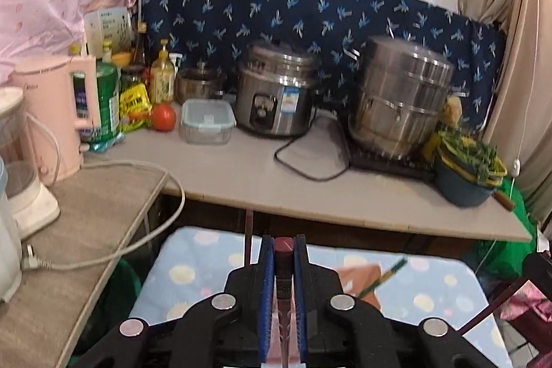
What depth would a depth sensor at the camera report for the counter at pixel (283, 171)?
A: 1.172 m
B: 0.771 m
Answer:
B
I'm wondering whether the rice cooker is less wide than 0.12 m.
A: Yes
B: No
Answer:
B
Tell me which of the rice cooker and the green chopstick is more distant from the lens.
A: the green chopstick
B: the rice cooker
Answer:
B
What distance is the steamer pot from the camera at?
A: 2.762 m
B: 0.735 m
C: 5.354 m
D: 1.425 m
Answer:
B
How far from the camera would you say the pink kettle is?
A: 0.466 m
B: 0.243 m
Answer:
A
